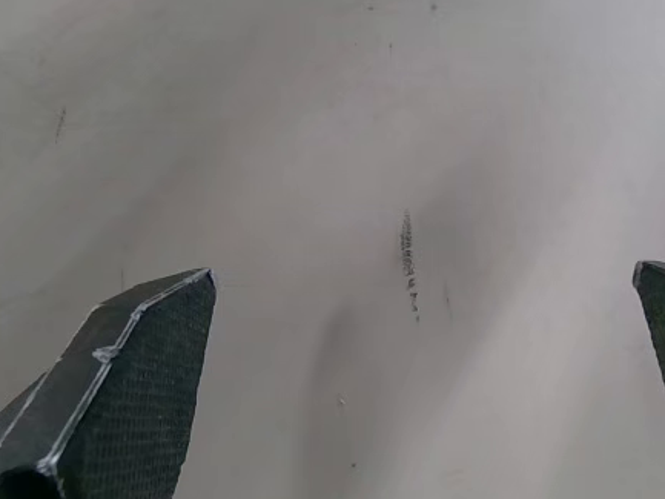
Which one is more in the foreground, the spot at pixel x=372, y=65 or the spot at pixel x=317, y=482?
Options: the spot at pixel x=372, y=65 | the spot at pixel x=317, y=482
the spot at pixel x=317, y=482
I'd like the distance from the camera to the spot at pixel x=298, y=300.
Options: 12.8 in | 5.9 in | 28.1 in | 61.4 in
5.9 in
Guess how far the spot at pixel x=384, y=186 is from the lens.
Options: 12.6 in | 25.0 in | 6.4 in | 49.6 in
6.4 in
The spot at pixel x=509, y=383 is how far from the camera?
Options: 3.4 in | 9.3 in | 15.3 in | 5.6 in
5.6 in
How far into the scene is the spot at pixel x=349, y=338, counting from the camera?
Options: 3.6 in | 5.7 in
5.7 in
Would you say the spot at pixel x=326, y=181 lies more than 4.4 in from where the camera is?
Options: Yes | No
Yes
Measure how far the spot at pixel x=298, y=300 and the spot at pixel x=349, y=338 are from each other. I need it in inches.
0.6 in
